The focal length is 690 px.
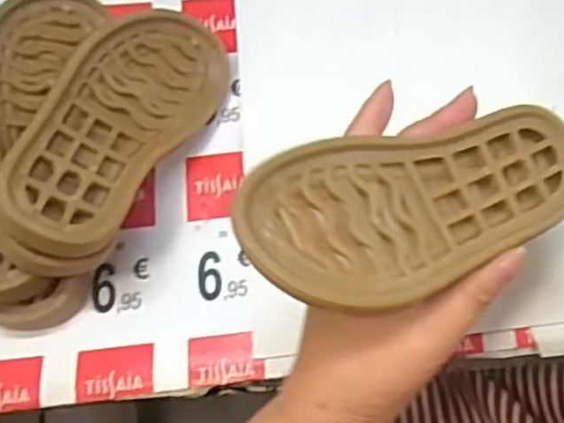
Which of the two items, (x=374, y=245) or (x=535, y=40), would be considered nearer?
(x=374, y=245)

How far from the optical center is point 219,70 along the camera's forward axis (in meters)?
0.417

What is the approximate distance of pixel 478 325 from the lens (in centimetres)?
34.1

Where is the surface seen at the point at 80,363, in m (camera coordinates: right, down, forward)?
(-0.100, 0.078, 0.372)

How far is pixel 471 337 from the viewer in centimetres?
34.0

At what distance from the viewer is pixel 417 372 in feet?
0.875

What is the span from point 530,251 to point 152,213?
0.207 meters

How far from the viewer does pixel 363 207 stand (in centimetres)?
27.1

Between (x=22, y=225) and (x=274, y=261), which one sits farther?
(x=22, y=225)

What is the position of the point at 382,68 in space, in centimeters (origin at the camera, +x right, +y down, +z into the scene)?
(6.1, -8.5, 41.1)

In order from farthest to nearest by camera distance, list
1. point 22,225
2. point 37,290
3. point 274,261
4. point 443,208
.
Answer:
point 37,290 > point 22,225 > point 443,208 > point 274,261

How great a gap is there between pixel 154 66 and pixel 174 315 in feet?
0.445

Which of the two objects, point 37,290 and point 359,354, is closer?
point 359,354

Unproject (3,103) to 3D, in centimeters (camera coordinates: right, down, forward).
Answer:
(-13.3, -5.2, 37.7)

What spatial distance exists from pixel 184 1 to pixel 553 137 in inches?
9.80

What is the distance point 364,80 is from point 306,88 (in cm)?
3.4

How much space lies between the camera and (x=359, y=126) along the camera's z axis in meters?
0.291

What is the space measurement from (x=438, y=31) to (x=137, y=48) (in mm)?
170

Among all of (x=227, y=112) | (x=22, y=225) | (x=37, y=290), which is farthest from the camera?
(x=227, y=112)

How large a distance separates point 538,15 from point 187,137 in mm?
219

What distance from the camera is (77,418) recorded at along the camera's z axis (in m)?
0.966

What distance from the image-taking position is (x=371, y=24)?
0.419 metres

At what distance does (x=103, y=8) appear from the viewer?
419 millimetres
